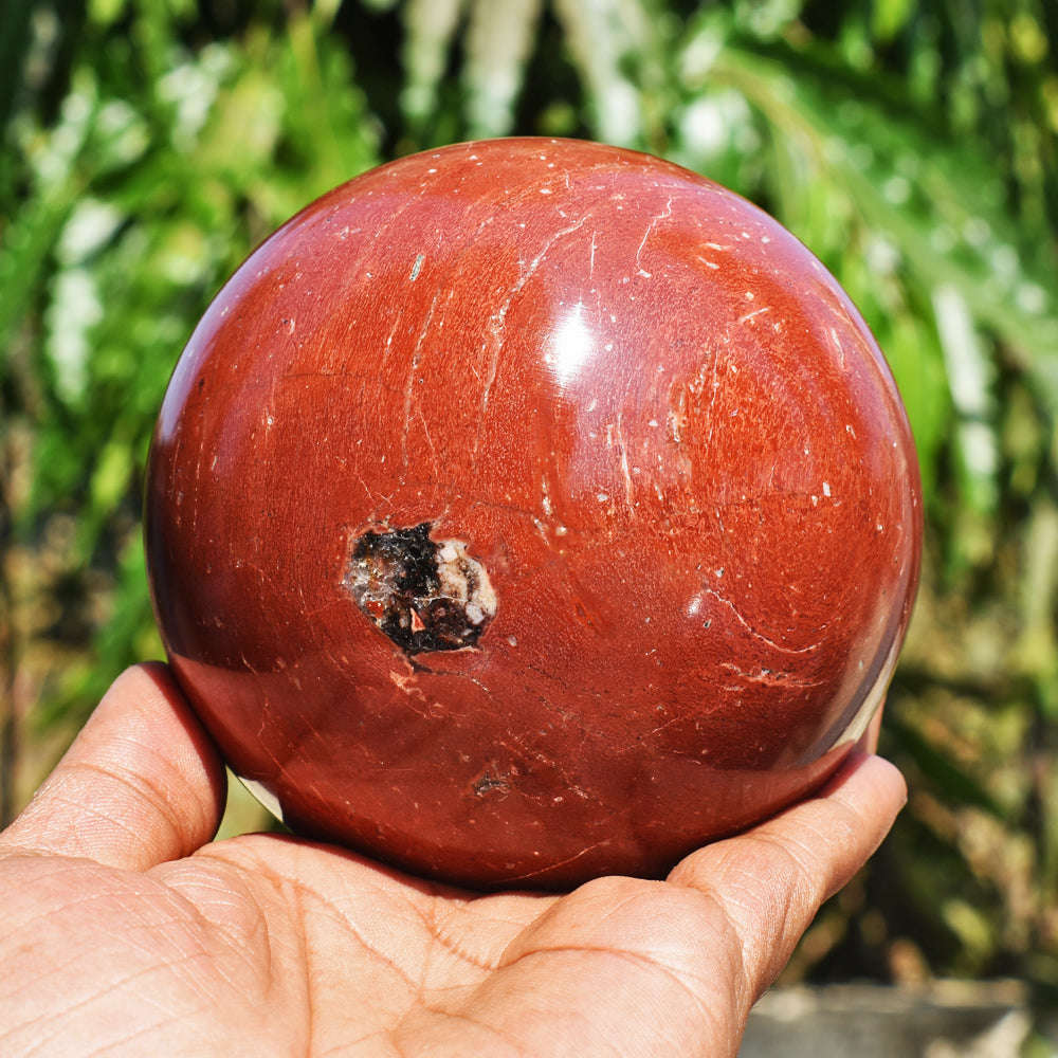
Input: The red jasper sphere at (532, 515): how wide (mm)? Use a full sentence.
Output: The red jasper sphere at (532, 515) is approximately 105 millimetres in width.
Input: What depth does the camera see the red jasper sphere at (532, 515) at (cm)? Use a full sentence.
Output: Measured from the camera, the red jasper sphere at (532, 515) is 25.0 centimetres away.
